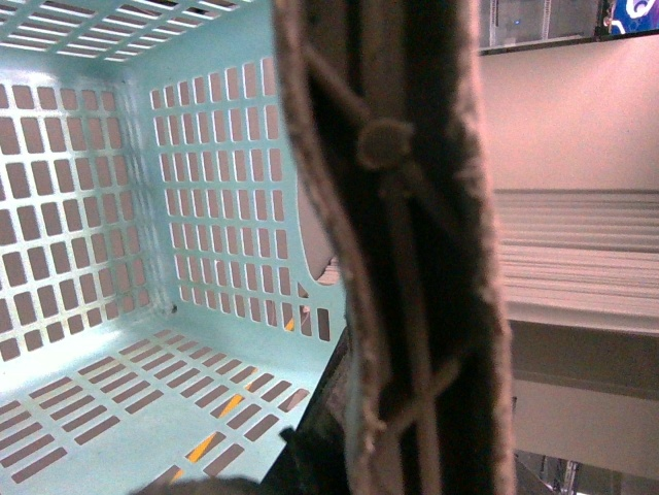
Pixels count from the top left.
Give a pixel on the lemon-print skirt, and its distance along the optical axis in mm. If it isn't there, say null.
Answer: null
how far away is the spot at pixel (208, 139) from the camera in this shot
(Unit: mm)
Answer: Roughly 287 mm.
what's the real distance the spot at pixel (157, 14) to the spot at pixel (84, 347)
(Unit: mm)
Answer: Somewhere around 232 mm.
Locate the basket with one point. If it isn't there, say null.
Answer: (114, 259)
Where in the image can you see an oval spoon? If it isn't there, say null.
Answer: null
